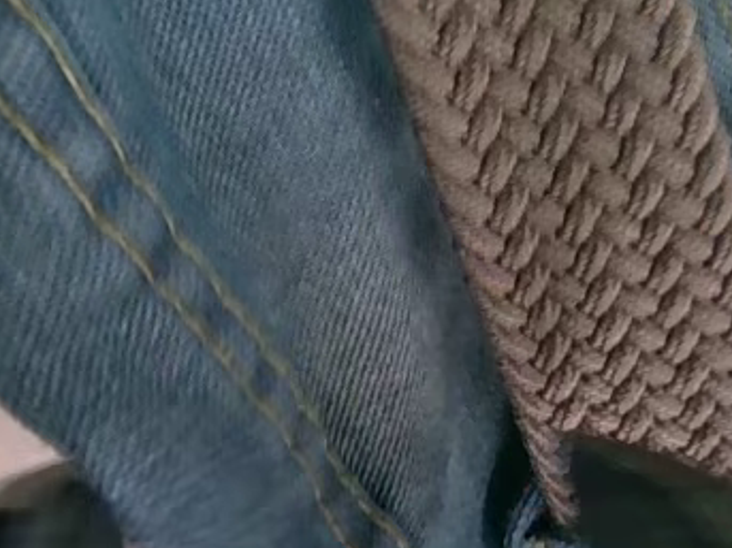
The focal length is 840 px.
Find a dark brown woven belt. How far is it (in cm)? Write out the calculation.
Location: (534, 11)
Edges: (451, 222), (726, 138)
Size in the image = sqrt((726 - 451)**2 + (222 - 138)**2) = 288 px
Real size ~ 3.4 cm
Distance from the camera = focal length * real size / size in the image = 840 * 3.4 / 288 = 9.9 cm
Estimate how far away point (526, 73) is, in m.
0.10
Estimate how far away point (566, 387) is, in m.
0.12
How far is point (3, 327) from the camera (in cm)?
8.1
